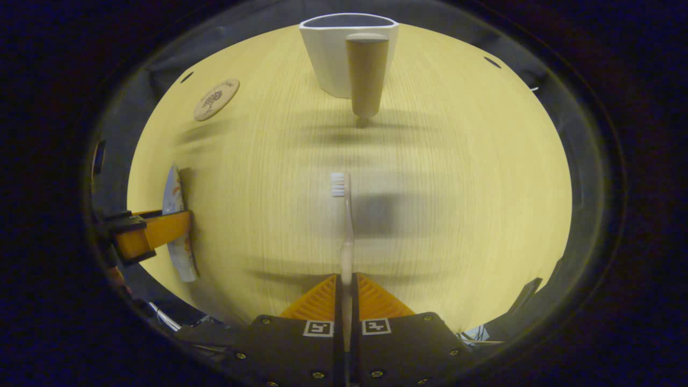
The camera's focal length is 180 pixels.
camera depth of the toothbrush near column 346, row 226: 5.6 in
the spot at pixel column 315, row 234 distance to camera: 5.7 in
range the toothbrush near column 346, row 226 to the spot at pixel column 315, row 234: 1.1 in
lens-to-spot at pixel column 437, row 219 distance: 5.4 in
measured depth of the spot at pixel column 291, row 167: 5.9 in
